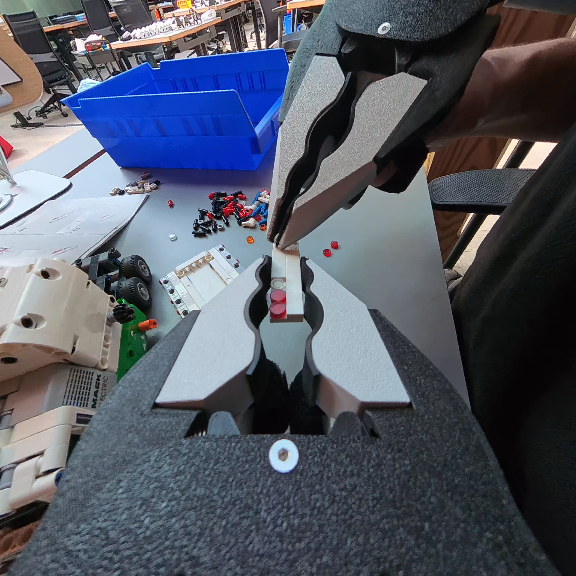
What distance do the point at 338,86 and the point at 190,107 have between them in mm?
273

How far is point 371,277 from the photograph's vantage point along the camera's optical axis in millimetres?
223

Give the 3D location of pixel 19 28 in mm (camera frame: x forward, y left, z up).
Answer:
(2869, 3193, 3083)

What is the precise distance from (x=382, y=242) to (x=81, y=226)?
380 millimetres

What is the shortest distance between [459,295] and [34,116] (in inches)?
222.73

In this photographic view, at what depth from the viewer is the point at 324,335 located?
8.4 cm

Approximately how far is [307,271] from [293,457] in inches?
3.34

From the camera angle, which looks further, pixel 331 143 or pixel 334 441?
pixel 331 143

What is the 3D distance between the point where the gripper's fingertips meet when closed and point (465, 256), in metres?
1.30

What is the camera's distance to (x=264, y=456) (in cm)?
5.0

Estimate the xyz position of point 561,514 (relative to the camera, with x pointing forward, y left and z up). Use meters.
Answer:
(0.108, -0.122, -0.101)

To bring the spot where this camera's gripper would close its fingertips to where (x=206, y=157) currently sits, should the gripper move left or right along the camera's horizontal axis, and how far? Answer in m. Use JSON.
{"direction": "left", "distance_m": 0.126}

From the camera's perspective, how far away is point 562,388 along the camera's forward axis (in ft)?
0.38

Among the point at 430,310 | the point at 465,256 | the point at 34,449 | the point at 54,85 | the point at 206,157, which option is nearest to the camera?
the point at 34,449

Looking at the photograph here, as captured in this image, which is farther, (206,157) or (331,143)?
(206,157)

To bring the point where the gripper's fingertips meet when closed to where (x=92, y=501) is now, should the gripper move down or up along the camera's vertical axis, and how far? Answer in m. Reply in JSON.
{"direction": "down", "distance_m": 0.054}

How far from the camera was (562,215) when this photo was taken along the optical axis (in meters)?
0.13

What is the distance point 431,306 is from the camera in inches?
7.84

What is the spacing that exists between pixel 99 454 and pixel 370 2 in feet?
0.67

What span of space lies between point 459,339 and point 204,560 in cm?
21.0

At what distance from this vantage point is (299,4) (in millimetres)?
1938

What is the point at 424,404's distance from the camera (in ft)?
0.21

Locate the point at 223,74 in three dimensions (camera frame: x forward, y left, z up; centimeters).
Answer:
(44.6, 11.8, 39.4)

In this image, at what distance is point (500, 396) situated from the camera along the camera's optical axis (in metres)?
0.14

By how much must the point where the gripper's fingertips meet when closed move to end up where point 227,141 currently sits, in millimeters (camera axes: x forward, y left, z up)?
(186, 85, 191)

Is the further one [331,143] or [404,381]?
[331,143]

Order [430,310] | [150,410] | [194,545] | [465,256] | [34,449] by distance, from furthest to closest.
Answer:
[465,256] > [430,310] > [34,449] > [150,410] > [194,545]
